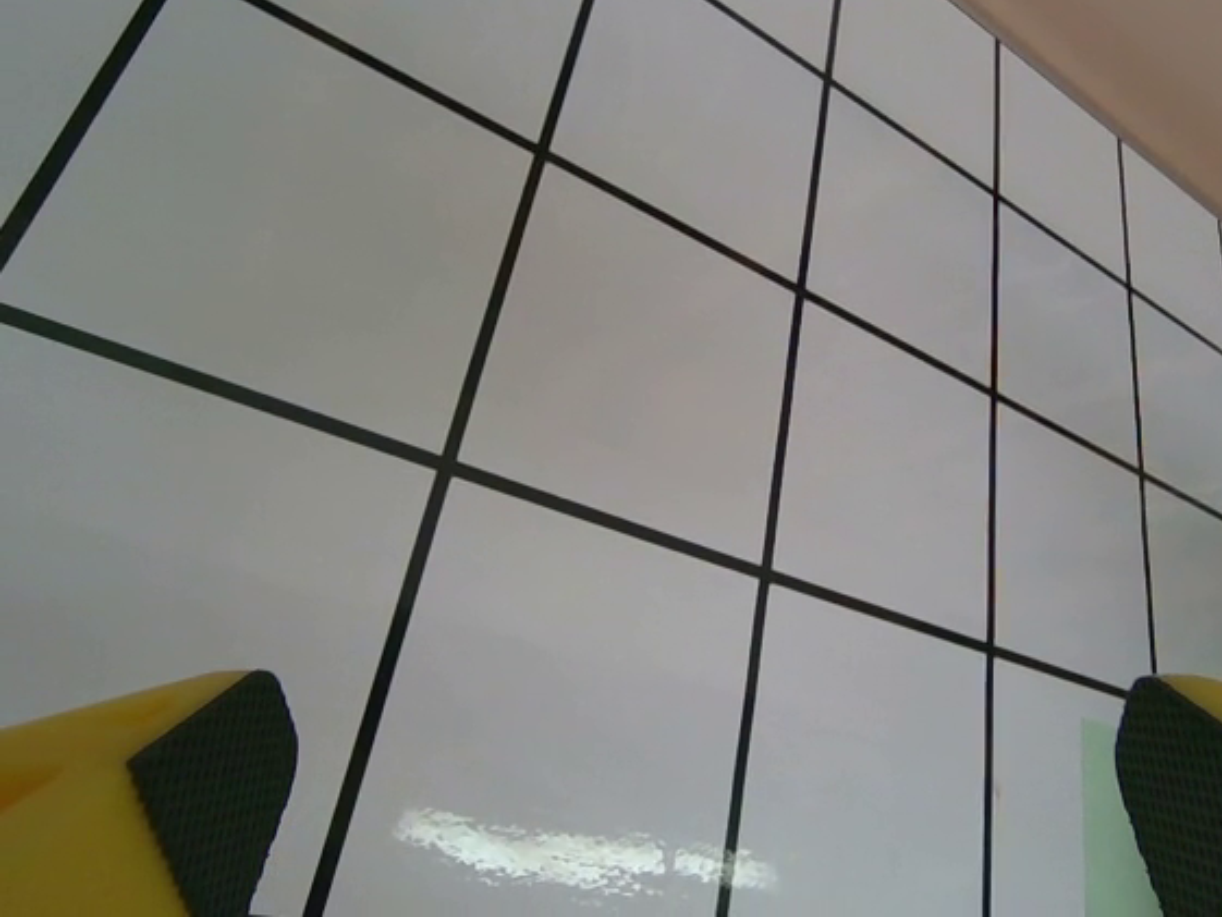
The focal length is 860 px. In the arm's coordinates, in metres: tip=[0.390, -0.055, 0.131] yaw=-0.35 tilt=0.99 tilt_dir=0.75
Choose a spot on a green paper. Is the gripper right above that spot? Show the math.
Green paper: at (1116, 874)
Going straight down, the gripper lands at: (387, 726)
Gap right in the image ≈ 0.259 m
Gap up in the image ≈ -0.046 m
Image right, in the arm's axes = (cos(yaw), sin(yaw)) = (cos(-0.35), sin(-0.35)) = (0.939, -0.343)
Image up, in the arm's axes = (-sin(yaw), cos(yaw)) = (0.343, 0.939)
Move = gap right × image right + gap up × image up = 0.259 × (0.939, -0.343) + (-0.046) × (0.343, 0.939) = (0.227, -0.132) m
Goal = tip + move = (0.390, -0.055) + (0.227, -0.132) = (0.617, -0.187) m
Length of the move = √(0.227² + (-0.132)²) = 0.263 m
Lined up (within 0.02 m)? 0.263 ≥ 0.02, so no
